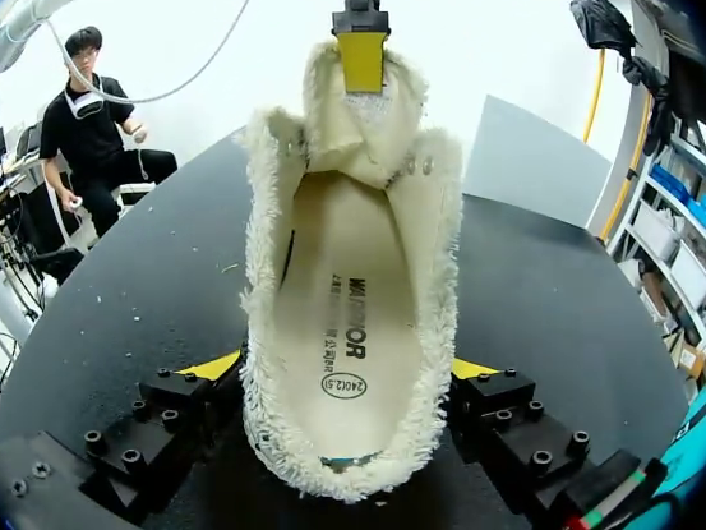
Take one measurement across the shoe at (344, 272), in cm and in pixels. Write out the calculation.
Actual span ≈ 7.4 cm
Edge pixels: (246, 272), (456, 274)
Span in pixels = √((456 - 246)² + (274 - 272)²) = 210 px
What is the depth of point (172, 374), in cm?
7.2
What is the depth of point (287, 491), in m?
0.076
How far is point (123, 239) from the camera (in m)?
0.180
